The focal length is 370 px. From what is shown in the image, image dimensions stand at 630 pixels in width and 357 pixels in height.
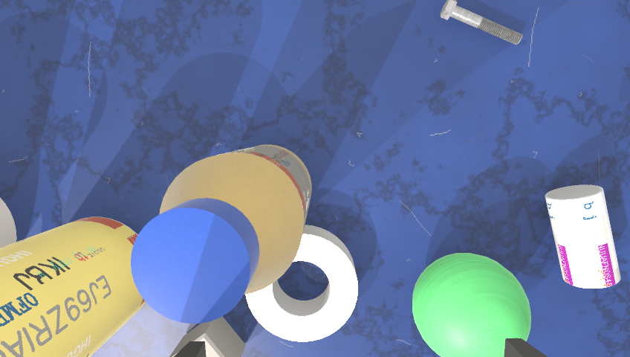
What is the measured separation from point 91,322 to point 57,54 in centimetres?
15.0

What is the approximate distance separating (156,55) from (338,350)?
8.08 inches

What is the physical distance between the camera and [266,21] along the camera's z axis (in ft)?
0.670

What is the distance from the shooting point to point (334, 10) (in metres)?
0.202

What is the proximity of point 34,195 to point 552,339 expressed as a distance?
1.061ft

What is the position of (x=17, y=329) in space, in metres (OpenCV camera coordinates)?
(-0.102, 0.052, 0.127)

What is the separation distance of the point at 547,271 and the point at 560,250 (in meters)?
0.022

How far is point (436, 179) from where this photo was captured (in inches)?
8.38

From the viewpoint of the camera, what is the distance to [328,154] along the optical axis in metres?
0.213

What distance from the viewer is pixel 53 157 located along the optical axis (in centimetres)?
21.8

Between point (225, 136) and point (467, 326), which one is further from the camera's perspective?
point (225, 136)

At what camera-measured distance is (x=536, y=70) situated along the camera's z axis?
203 mm

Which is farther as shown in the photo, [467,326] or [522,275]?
[522,275]

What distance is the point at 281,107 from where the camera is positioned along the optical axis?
210 mm

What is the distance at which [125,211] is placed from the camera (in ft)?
0.724

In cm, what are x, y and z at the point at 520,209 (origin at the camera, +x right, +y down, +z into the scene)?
(11.9, 1.8, 21.4)

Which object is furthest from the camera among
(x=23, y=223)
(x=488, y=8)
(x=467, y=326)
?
(x=23, y=223)
